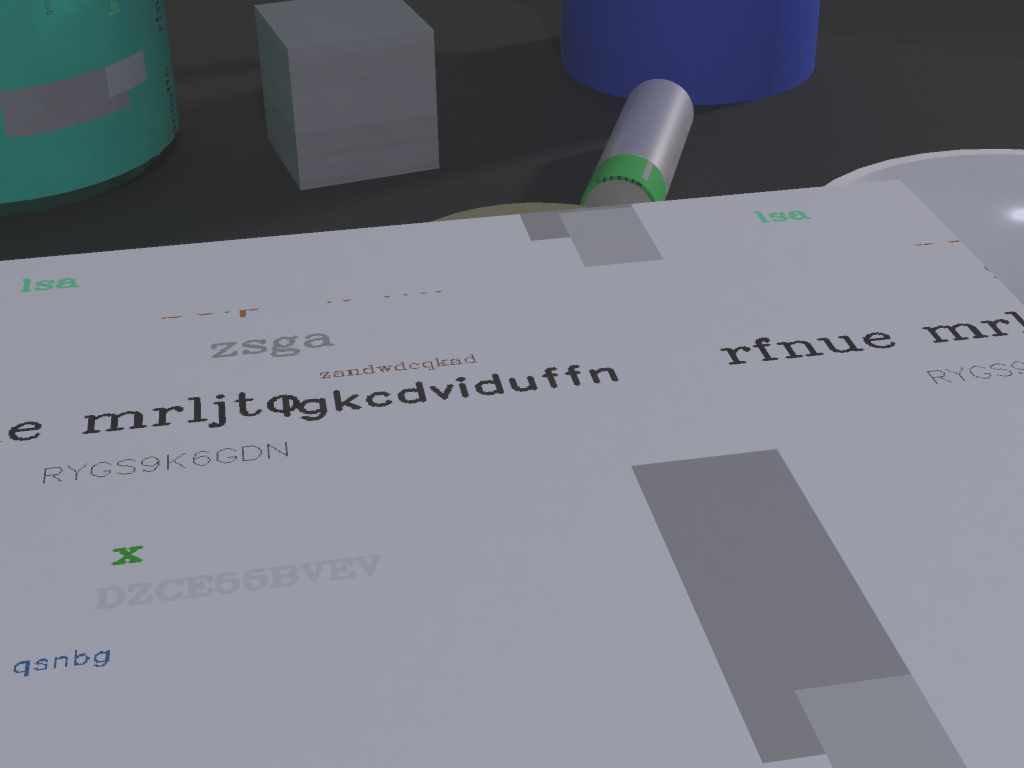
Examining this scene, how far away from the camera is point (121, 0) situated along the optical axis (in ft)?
1.228

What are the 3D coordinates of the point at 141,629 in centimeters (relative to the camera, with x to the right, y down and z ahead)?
(-3.7, 2.4, 15.5)

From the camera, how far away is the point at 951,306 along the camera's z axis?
0.210 m

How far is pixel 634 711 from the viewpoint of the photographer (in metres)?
0.144

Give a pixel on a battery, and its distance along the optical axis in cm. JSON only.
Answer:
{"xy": [642, 147], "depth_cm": 36.9}

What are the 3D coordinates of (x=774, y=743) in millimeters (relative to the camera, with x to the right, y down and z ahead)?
(24, 32, 140)

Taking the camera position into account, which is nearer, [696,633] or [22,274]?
[696,633]

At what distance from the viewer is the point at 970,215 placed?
341 mm

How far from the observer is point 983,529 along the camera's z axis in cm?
16.7

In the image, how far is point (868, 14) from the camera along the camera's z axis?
8.112 feet

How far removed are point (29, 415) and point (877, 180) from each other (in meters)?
0.204

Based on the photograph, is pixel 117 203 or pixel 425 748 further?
pixel 117 203

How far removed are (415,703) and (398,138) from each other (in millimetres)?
269

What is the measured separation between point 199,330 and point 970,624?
0.350ft

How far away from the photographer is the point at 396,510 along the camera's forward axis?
0.562 ft

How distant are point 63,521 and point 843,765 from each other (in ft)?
0.286

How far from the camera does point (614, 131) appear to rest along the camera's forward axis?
1.266 ft
